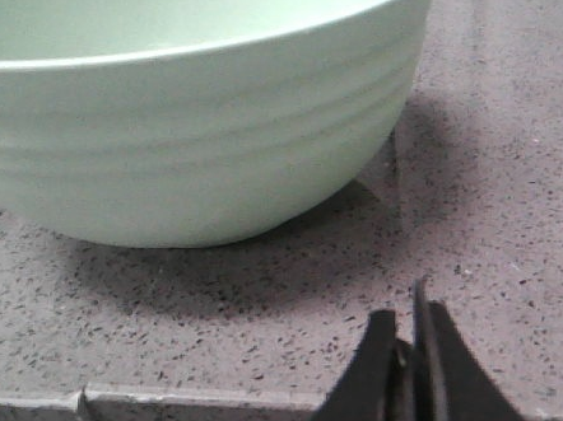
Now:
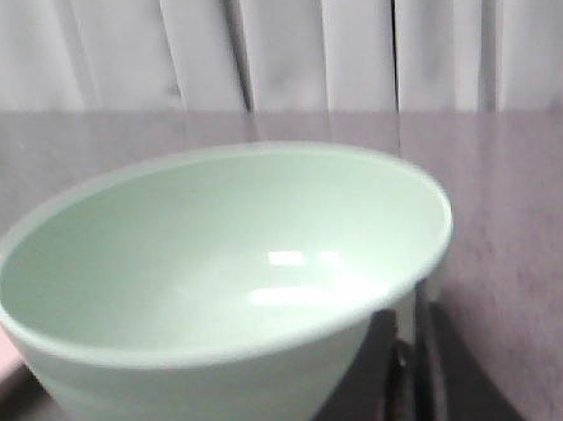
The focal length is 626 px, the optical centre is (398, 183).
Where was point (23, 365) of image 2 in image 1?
out of view
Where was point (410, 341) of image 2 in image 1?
on the gripper
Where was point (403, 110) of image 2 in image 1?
out of view
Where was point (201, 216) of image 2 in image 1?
[140, 0]
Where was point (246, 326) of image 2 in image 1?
hidden
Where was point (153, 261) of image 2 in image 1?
[84, 48]
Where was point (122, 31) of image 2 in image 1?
out of view
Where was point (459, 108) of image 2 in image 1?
out of view
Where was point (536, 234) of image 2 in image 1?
[534, 49]
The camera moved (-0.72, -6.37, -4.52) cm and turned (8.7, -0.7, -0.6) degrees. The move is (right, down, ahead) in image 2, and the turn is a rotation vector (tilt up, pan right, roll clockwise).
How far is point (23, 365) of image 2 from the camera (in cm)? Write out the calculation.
Same point in image 1: out of view, so can't triangulate
Depth by eye ~ 32.2 cm
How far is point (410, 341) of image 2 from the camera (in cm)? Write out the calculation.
Same point in image 1: it moves with the camera, so can't triangulate
Depth by eye ~ 9.8 cm
